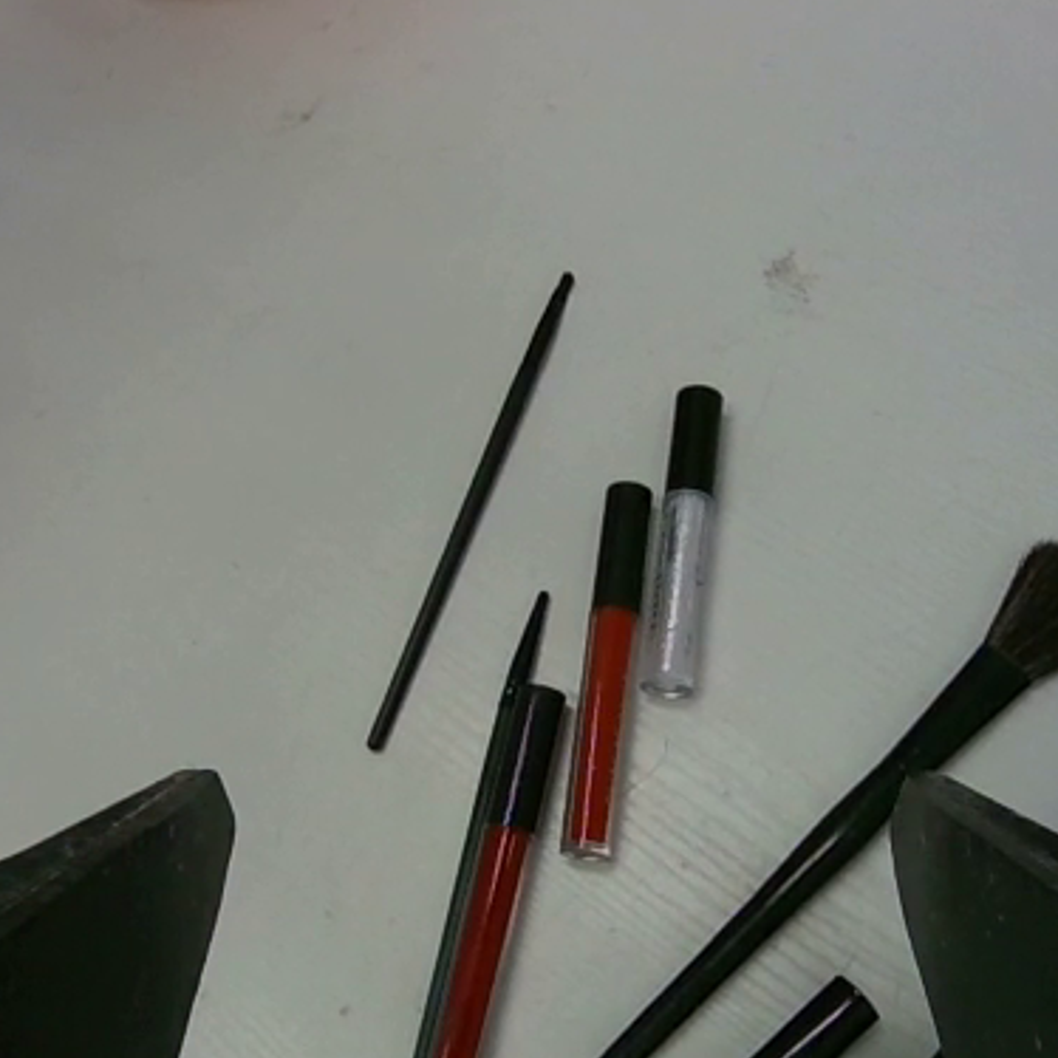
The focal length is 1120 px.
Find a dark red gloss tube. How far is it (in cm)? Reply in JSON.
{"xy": [629, 502], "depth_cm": 30.5}
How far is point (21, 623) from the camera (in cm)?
34.4
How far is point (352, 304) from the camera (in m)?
0.366
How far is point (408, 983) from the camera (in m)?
0.280
